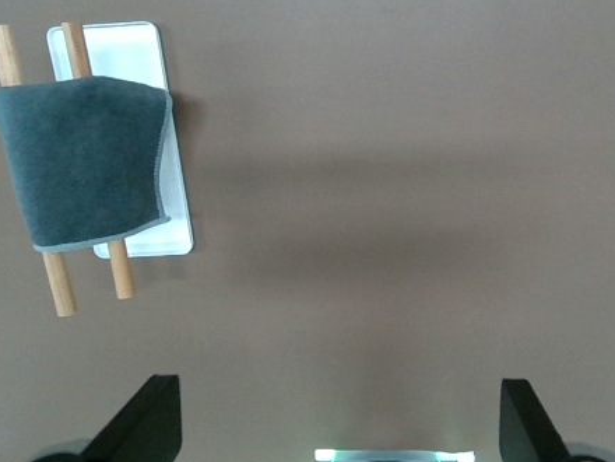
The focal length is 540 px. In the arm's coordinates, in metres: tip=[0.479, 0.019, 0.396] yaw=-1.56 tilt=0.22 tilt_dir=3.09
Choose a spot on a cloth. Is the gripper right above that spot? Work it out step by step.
Cloth: pixel (83, 137)
Going straight down, the gripper lands at: (371, 121)
Error right in the image ≈ -0.231 m
Error up in the image ≈ 0.015 m (measured in the arm's xy plane; from this camera angle, the point appears below the landing spot)
Image right, in the arm's axes = (cos(yaw), sin(yaw)) = (cos(-1.56), sin(-1.56)) = (0.011, -1.000)
Image up, in the arm's axes = (-sin(yaw), cos(yaw)) = (1.000, 0.011)
Move = error right × image right + error up × image up = -0.231 × (0.011, -1.000) + 0.015 × (1.000, 0.011) = (0.012, 0.231) m
Target = tip + move = (0.479, 0.019) + (0.012, 0.231) = (0.491, 0.250) m
Length of the move = √(0.012² + 0.231²) = 0.231 m
Lined up (within 0.02 m)? 0.231 ≥ 0.02, so no
